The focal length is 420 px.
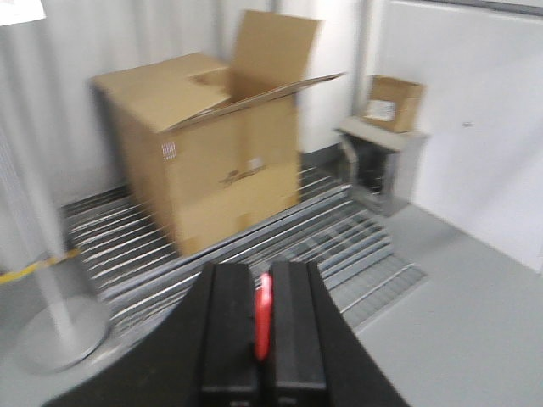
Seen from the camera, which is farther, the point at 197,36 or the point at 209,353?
the point at 197,36

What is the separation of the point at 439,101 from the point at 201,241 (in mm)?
1095

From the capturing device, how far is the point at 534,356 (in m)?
1.260

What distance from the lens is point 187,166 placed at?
4.008ft

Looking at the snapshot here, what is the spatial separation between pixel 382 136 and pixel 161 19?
1007 mm

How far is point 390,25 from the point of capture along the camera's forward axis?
1.783 m

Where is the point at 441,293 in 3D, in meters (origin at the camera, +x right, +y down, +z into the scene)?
(0.636, 0.388, 1.491)

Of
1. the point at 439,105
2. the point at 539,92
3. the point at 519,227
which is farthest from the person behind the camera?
the point at 439,105

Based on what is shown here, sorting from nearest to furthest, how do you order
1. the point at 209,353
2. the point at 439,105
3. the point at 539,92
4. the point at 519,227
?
the point at 209,353 → the point at 539,92 → the point at 519,227 → the point at 439,105

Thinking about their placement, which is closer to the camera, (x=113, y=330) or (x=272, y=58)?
(x=113, y=330)

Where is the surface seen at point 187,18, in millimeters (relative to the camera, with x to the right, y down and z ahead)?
(-301, -672, 1696)

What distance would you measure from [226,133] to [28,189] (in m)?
0.799

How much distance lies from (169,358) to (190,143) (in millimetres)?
1141

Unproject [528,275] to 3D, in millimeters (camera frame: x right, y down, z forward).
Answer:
(979, 334, 1549)

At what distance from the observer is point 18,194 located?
58.80 inches

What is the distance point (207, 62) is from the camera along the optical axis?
1701mm

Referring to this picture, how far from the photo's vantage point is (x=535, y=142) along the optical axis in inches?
56.04

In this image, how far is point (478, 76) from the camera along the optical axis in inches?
59.88

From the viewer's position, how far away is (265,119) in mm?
1328

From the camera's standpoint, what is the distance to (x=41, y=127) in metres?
1.554

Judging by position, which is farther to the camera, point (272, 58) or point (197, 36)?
point (197, 36)

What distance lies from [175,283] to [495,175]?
1.233 m

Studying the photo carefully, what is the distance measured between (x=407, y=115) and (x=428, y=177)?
310 mm
